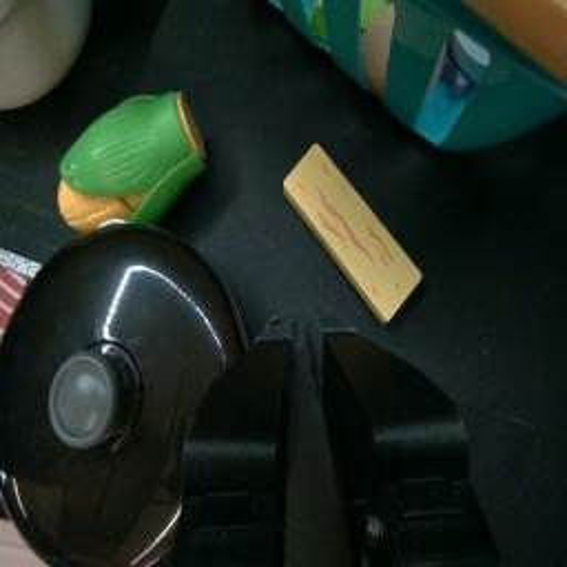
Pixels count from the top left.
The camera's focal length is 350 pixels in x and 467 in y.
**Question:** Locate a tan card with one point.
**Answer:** [351, 229]

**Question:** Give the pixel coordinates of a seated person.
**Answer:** Not in the image.

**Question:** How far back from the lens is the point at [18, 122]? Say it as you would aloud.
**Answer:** Eight inches.

